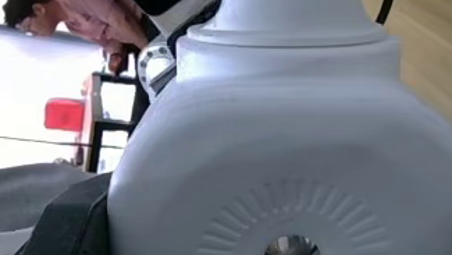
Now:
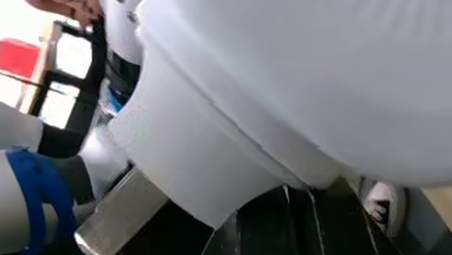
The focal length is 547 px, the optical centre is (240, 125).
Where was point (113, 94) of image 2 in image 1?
hidden
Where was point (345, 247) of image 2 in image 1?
on the gripper
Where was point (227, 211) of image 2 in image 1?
moved
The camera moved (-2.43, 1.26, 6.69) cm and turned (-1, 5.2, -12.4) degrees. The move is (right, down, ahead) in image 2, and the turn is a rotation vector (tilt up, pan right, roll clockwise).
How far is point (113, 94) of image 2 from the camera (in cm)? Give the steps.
In image 1: hidden, so can't triangulate
Depth ≈ 30.3 cm
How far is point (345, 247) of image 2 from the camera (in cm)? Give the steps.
In image 1: it moves with the camera, so can't triangulate
Depth ≈ 6.9 cm
